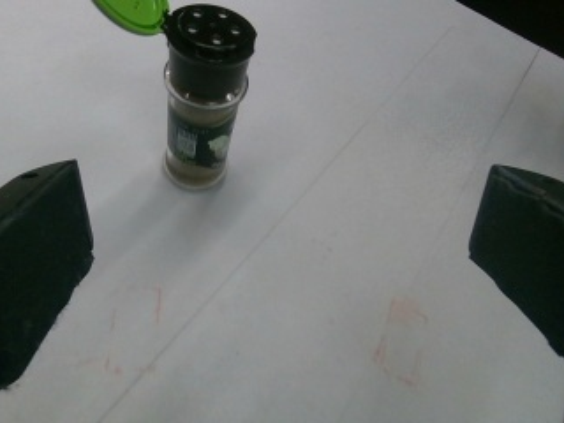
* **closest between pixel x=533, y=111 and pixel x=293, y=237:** pixel x=293, y=237
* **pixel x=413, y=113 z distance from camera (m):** 0.34
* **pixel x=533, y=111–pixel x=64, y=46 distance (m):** 0.43
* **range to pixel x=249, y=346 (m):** 0.20
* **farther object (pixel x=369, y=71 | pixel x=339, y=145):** pixel x=369, y=71
